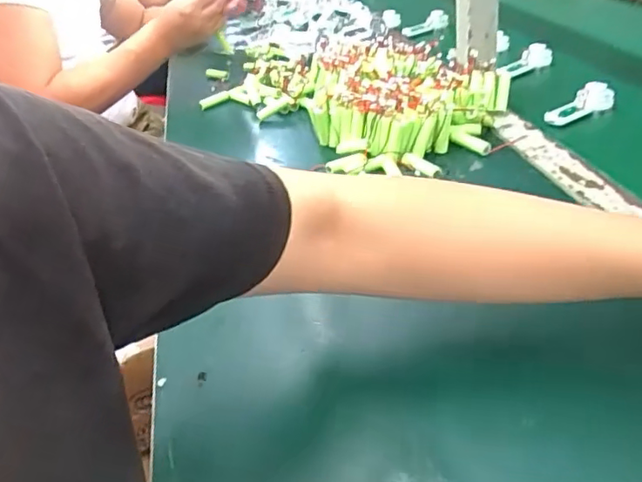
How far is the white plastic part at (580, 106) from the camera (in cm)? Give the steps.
Endpoints: (543, 117), (614, 91)
Physical size ≈ 9.1 cm
Size in pixels = √((614 − 543)² + (117 − 91)²) = 76 px
Focal length ≈ 570 px
Distance = focal length × physical size ÷ size in pixels = 570 × 9.1 ÷ 76 = 68.2 cm
